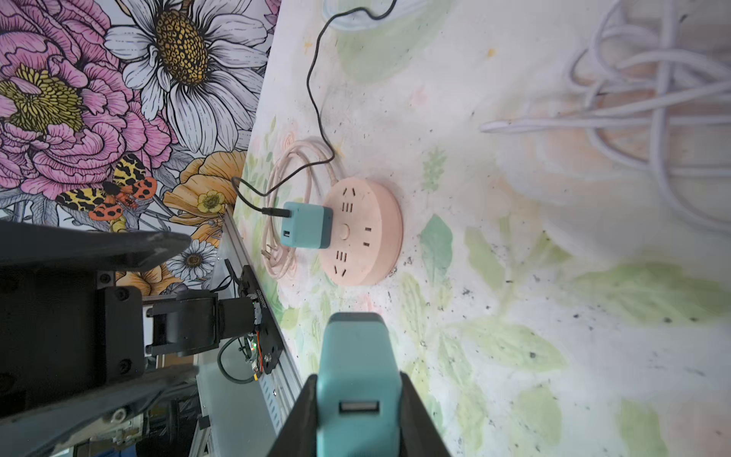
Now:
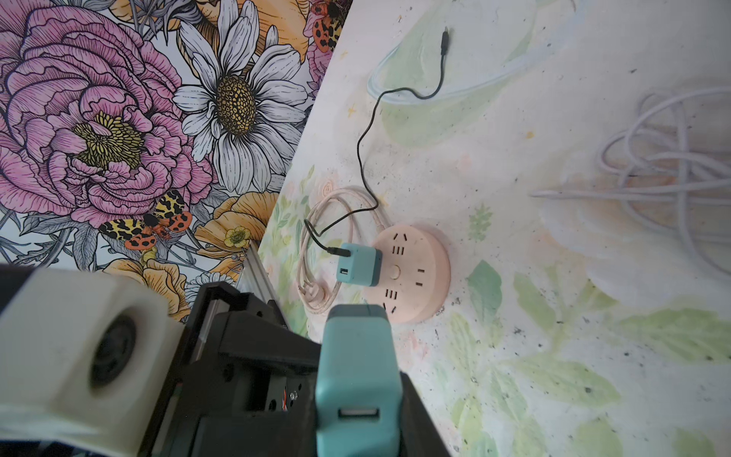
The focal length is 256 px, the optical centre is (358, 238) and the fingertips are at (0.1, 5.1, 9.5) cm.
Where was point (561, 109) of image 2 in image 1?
[526, 15]
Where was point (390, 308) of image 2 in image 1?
[340, 271]
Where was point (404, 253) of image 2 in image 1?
[353, 210]
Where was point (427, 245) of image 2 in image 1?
[373, 200]
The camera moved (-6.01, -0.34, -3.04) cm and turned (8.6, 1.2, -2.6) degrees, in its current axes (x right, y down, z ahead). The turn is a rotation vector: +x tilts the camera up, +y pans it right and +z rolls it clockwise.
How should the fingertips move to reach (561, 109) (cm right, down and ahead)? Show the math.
Match in image 1: (526, 15)
Lens distortion: small
Without the rotation = (526, 15) rotated by (-8.6, -1.2, 2.6) degrees = (510, 84)
Parallax in x = 510 - 561 = -51 px
Pixels from centre = 510 - 358 = 152 px
Depth = (focal length × move right - pixels from centre × move ahead) / parallax = (256 × (-6.01) - 152 × (-3.04)) / (-51) = (-1538.56 - (-462.08)) / (-51) = -1076.48 / (-51) = 21.1 cm
Right of the camera ≈ 16.7 cm
Down from the camera ≈ -10.0 cm
From the fingertips = (right, down, depth) - fingertips = (16.7, -10.0, 21.1) - (0.1, 5.1, 9.5) = (16.6, -15.1, 11.6) cm
Is that point where the fingertips would close? no
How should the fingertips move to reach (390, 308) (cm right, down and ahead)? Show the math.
Match in image 1: (340, 271)
Lens distortion: small
Without the rotation = (340, 271) rotated by (-8.6, -1.2, 2.6) degrees = (332, 310)
Parallax in x = 332 - 390 = -58 px
Pixels from centre = 332 - 358 = -26 px
Depth = (focal length × move right - pixels from centre × move ahead) / parallax = (256 × (-6.01) - (-26) × (-3.04)) / (-58) = (-1538.56 - 79.04) / (-58) = -1617.6 / (-58) = 27.9 cm
Right of the camera ≈ 3.4 cm
Down from the camera ≈ 7.1 cm
From the fingertips = (right, down, depth) - fingertips = (3.4, 7.1, 27.9) - (0.1, 5.1, 9.5) = (3.3, 2.0, 18.4) cm
Is that point where the fingertips would close? no
